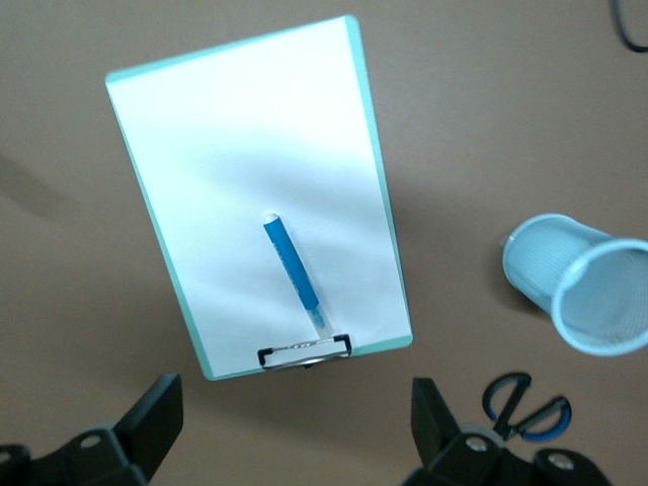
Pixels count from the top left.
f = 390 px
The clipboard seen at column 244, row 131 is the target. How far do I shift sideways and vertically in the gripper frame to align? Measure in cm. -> 6.0 centimetres to the left, 13.8 centimetres up
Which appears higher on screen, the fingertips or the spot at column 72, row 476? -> the fingertips
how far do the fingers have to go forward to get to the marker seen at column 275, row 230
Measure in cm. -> 20.3 centimetres
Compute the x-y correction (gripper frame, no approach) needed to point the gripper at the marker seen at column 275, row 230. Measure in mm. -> 34 millimetres to the left, 50 millimetres up
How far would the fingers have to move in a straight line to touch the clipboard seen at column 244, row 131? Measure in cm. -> 25.1 centimetres
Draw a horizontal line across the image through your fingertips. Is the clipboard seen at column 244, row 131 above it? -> yes
